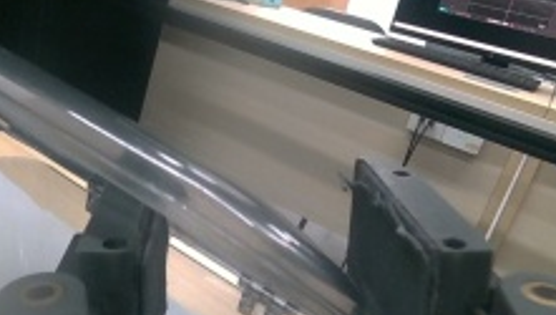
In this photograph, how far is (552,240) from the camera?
130.0cm

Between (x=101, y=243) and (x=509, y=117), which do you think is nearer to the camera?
(x=101, y=243)

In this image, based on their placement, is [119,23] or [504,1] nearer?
[119,23]

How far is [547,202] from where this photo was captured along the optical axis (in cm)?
128.8

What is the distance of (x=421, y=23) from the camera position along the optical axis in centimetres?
167.9

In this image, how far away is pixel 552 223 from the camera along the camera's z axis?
1.293m

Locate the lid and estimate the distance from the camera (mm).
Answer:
[59,132], 85 mm

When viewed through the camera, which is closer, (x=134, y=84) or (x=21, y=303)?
(x=21, y=303)

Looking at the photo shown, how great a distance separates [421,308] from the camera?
7.8 centimetres

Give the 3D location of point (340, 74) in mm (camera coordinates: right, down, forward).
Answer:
(115, -157, 1063)

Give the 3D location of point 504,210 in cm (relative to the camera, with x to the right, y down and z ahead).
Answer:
(51.4, 12.2, 132.4)

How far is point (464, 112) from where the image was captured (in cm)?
97.5

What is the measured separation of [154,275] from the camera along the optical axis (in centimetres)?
8.0

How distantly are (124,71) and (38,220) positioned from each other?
1.078 meters

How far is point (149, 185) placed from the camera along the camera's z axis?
8.5 centimetres

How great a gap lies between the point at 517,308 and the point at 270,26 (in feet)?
4.615

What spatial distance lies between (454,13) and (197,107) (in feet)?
2.569

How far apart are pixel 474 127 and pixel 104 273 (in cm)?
97.0
